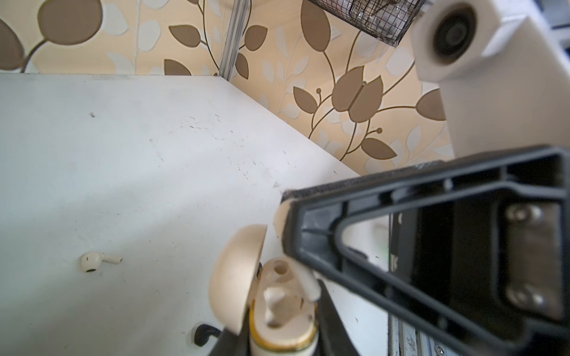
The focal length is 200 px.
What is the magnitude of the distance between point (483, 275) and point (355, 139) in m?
0.65

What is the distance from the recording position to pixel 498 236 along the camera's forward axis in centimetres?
6.2

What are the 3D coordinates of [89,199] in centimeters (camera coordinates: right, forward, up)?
(-23.8, 24.2, -2.5)

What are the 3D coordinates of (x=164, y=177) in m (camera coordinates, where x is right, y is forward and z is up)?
(-0.189, 0.312, 0.000)

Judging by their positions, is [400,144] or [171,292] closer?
[171,292]

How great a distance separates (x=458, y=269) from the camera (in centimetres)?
6.8

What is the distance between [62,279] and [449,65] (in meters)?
0.32

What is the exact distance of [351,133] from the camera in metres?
0.67

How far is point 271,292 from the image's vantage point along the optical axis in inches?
2.72

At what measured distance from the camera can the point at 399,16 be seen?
1.319ft

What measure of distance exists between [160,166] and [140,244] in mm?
135

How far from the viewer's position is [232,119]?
53.8 centimetres

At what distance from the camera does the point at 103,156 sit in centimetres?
29.3

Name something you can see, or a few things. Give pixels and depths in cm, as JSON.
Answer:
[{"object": "charging case", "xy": [279, 308], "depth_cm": 6.8}, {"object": "table", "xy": [154, 154], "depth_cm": 33.7}]

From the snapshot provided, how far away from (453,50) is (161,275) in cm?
29.1

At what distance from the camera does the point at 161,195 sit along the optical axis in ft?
0.94

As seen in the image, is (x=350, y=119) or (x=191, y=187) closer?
(x=191, y=187)

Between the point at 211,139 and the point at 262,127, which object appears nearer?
the point at 211,139
